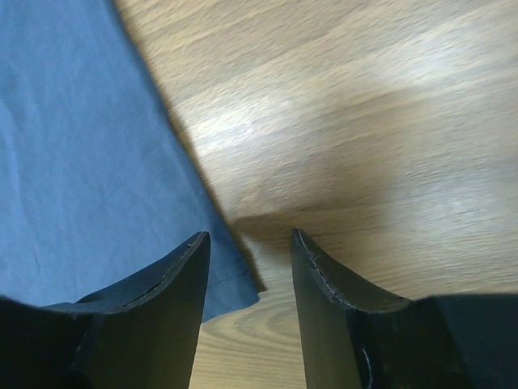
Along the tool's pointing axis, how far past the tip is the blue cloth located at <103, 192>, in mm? 41 mm
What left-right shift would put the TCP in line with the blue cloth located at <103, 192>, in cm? 8.7 cm to the left
